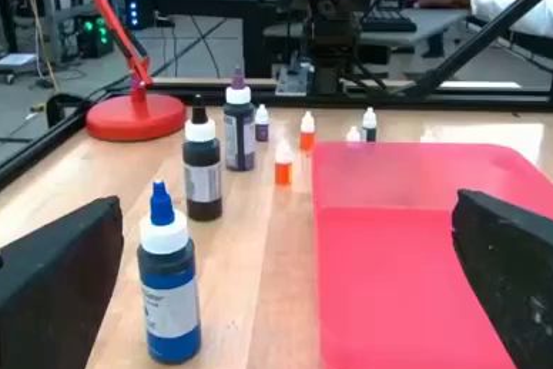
- Splitting the image down the middle, would the left piece hold less or more of the blue bottle located at 167,262 than the right piece?
= more
- Suppose the blue bottle located at 167,262 was the goal and the gripper had been traveling to the left as the camera sees it. Has it stopped short or overshot?
= stopped short
- A laser rangefinder at the camera fires one pulse that strikes both the purple-topped bottle located at 240,110 and the blue bottle located at 167,262. Does the reflection off the purple-topped bottle located at 240,110 come back later?
= yes
